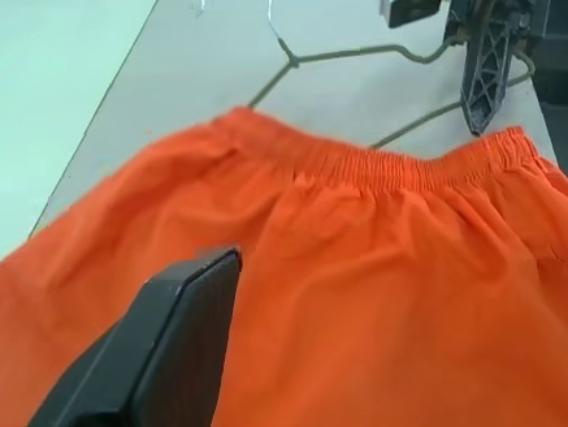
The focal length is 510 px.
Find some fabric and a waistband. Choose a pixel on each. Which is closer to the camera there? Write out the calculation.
Fabric: at (416, 374), depth ≈ 25.1 cm
Waistband: at (254, 133), depth ≈ 36.1 cm
Compare the depths: 25.1 < 36.1
Answer: fabric
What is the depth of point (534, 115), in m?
0.380
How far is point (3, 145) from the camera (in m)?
0.443
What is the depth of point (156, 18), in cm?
55.6
